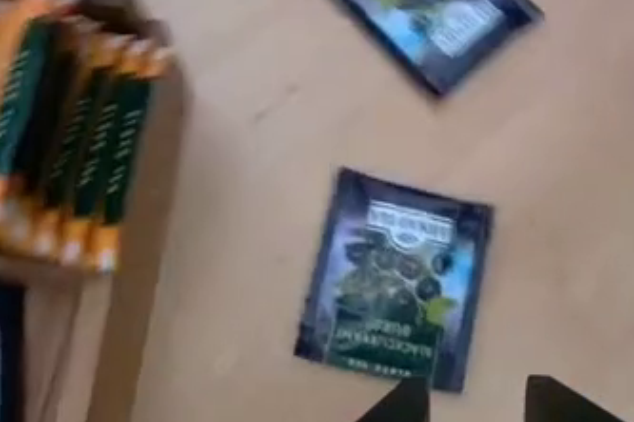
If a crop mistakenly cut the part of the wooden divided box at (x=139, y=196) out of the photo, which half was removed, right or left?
left
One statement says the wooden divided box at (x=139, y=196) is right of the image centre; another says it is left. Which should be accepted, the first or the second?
the second
